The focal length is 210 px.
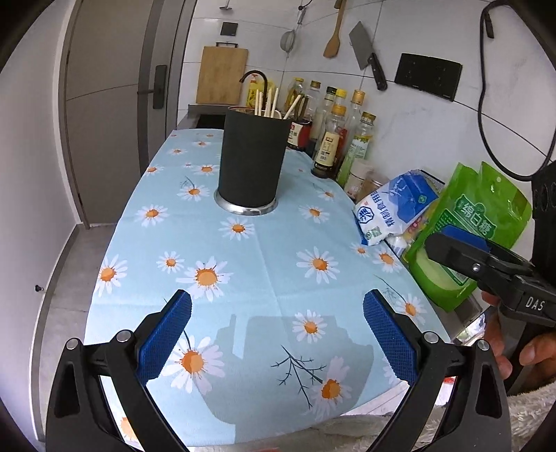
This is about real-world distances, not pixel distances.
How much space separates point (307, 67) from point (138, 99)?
980mm

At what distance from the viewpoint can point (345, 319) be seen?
23.6cm

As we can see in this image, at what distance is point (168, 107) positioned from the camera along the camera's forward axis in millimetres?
998

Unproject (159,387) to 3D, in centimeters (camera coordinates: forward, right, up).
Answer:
(13.3, -10.9, -14.0)

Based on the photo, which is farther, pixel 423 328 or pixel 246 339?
pixel 423 328

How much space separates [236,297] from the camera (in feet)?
0.766

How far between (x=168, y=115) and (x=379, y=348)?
142.0cm

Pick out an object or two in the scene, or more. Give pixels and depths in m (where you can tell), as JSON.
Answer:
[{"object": "daisy-patterned blue tablecloth", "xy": [264, 271], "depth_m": 0.272}, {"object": "black cylindrical utensil holder", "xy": [251, 163], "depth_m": 0.310}, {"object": "blue-white salt bag", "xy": [392, 208], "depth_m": 0.366}, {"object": "green sugar bag", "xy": [468, 225]}]

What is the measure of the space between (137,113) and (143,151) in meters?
0.266

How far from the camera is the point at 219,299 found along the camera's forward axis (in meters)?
0.225

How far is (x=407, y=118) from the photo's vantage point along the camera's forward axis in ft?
1.188

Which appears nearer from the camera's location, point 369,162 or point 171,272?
point 171,272

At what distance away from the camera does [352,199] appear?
1.584 feet

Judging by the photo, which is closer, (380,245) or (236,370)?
(236,370)

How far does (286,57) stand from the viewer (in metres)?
0.964

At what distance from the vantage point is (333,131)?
1.594ft

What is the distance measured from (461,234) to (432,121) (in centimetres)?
28.5

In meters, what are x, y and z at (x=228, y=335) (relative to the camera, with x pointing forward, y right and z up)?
(0.195, -0.051, -0.104)
